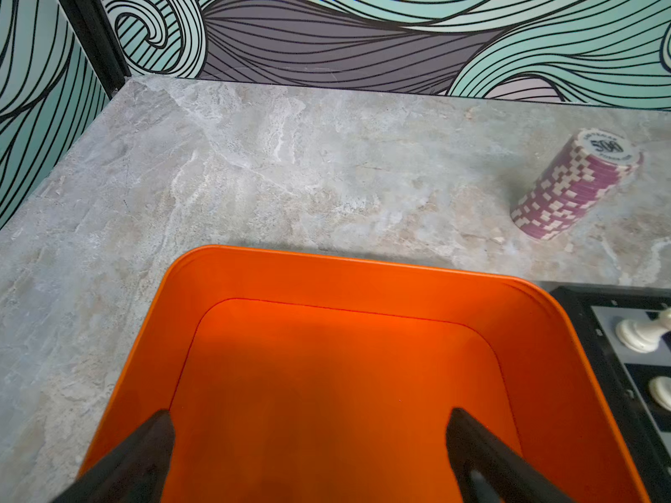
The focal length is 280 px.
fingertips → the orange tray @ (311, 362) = 7.1 centimetres.
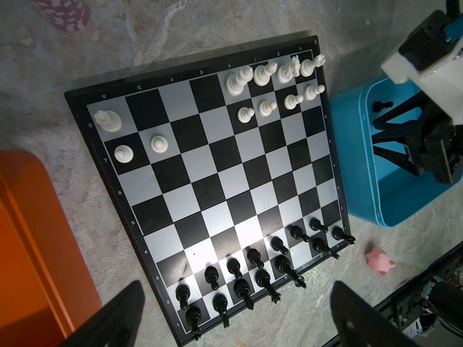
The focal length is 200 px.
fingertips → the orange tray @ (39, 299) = 22.7 centimetres.
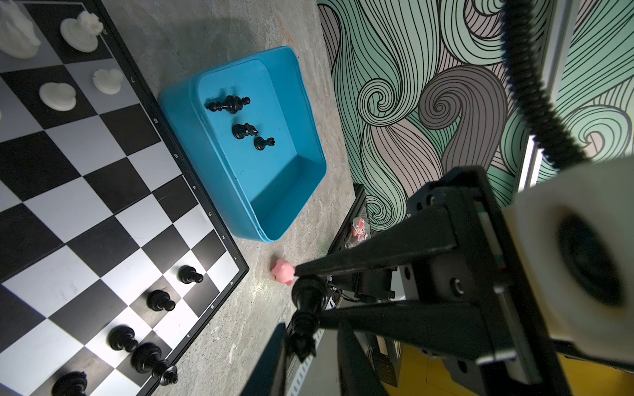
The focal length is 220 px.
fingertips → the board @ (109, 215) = 18.0 centimetres.
